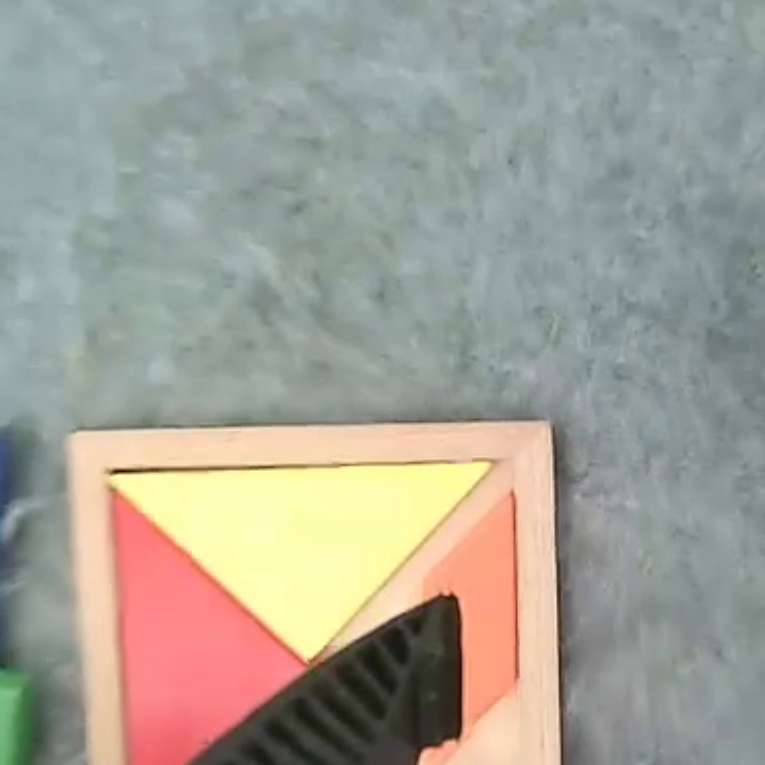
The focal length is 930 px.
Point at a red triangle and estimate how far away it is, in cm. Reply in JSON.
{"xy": [201, 664], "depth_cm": 24.6}
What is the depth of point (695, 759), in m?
0.246
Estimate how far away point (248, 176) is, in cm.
24.2
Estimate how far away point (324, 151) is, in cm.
24.0
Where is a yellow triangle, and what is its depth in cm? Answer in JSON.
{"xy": [302, 543], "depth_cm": 24.0}
